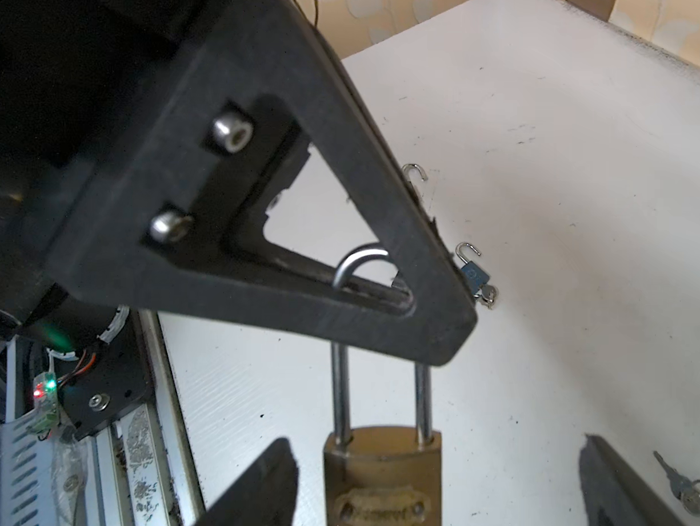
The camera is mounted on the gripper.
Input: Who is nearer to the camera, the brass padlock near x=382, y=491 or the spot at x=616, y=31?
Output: brass padlock near x=382, y=491
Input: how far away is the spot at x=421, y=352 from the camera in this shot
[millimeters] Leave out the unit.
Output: 88
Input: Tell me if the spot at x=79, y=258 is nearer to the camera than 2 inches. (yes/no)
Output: no
